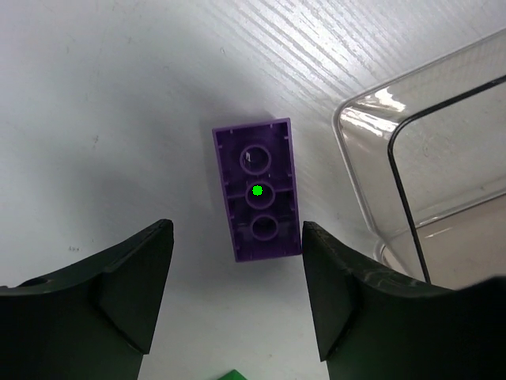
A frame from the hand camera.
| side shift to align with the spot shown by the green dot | right: 10 mm |
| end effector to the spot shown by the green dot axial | 8 mm |
